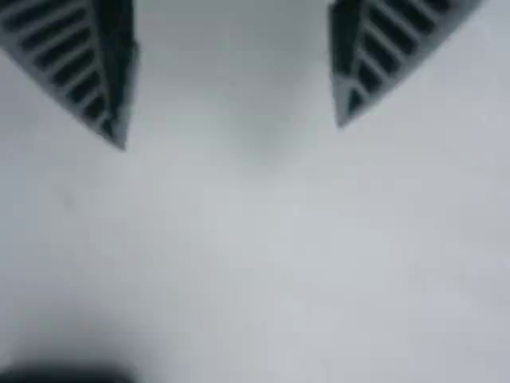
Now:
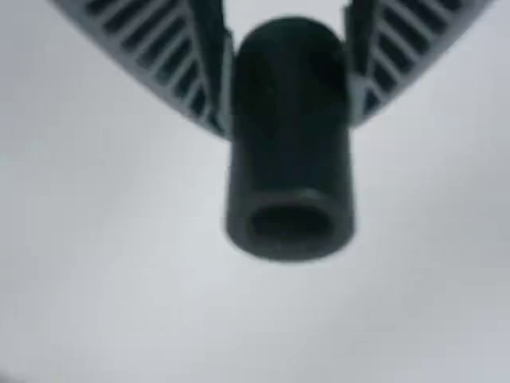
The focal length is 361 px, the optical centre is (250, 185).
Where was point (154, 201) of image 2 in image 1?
[29, 104]
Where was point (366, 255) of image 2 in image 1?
[310, 108]
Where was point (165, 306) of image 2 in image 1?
[59, 225]
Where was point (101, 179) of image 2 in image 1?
out of view
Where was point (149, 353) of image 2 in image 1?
[45, 286]
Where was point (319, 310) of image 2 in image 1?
[261, 184]
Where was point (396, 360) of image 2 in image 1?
[367, 219]
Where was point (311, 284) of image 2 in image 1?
[246, 156]
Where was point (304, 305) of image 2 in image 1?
[240, 183]
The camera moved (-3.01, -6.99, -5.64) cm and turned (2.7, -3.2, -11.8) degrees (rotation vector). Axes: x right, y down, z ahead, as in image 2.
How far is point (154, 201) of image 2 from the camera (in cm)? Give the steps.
Match in image 1: (29, 104)
Lens distortion: small
Corrected for the turn = (29, 104) rotated by (-2.7, 3.2, 11.8) degrees = (76, 84)
Parallax in y = 84 - 201 = -117 px
Pixels from centre = 84 - 185 = -101 px
Depth = (focal length · move down - pixels from centre · move ahead) / parallax = (361 · (-6.99) - (-101) · (-5.64)) / (-117) = (-2523.39 - 569.64) / (-117) = -3093.03 / (-117) = 26.4 cm
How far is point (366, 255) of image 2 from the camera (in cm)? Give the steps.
Match in image 1: (310, 108)
Lens distortion: small
Corrected for the turn = (310, 108) rotated by (-2.7, 3.2, 11.8) degrees = (343, 141)
Parallax in y = 141 - 255 = -114 px
Pixels from centre = 141 - 185 = -44 px
Depth = (focal length · move down - pixels from centre · move ahead) / parallax = (361 · (-6.99) - (-44) · (-5.64)) / (-114) = (-2523.39 - 248.16) / (-114) = -2771.55 / (-114) = 24.3 cm
